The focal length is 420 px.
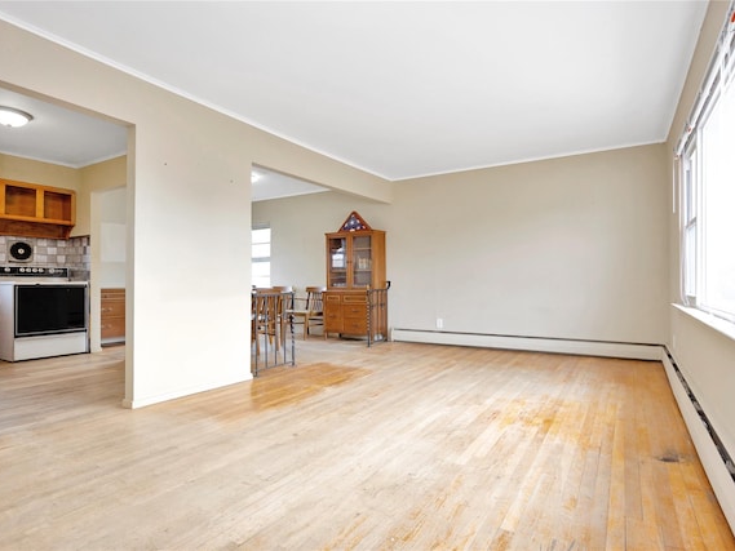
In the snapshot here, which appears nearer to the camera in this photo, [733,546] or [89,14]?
[733,546]

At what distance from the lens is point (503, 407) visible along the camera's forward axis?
9.98 feet

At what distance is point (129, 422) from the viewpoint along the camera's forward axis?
2.80m

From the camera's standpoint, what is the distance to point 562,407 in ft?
9.89

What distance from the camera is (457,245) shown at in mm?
5875

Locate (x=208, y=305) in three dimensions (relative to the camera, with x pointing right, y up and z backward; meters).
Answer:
(-1.34, -0.25, -3.63)

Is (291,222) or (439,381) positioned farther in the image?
(291,222)

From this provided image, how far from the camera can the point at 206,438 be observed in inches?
99.1

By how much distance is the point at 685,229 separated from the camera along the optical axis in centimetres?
330

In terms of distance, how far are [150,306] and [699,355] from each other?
3699mm

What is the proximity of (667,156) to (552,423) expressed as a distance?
3.46 meters

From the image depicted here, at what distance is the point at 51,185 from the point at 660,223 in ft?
24.1

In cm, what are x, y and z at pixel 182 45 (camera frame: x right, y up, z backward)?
(-120, 150, -278)

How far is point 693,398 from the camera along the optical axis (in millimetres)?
2552

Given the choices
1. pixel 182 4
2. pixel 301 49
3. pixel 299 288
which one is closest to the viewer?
pixel 182 4

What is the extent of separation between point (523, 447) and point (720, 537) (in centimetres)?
93

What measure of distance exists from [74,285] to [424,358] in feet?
14.4

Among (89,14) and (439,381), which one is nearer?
(89,14)

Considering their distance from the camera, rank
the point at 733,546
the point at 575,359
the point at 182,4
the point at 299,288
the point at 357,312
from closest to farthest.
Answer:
the point at 733,546 < the point at 182,4 < the point at 575,359 < the point at 357,312 < the point at 299,288

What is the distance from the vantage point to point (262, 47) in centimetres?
278

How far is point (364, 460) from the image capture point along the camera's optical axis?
85.5 inches

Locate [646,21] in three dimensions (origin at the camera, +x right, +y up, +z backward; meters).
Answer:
(1.67, 1.52, -2.44)

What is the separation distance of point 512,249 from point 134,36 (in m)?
4.49
